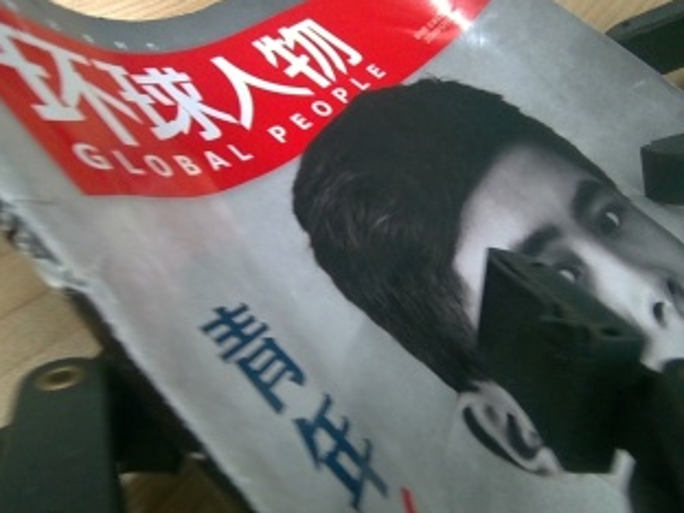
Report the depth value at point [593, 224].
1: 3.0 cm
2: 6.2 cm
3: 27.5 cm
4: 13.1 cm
4
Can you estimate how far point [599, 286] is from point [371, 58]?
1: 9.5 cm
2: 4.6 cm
1
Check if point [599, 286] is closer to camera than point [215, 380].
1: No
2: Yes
1
